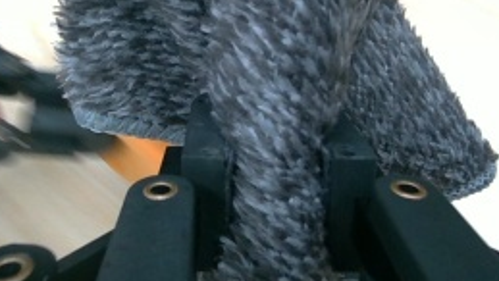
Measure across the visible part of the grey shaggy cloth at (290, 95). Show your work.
Physical size ≈ 9.9 cm
Edge pixels: (66, 95), (453, 95)
Size in pixels = 453 − 66 = 387 px
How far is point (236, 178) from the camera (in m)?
0.079
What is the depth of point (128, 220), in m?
0.064
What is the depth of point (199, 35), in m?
0.092
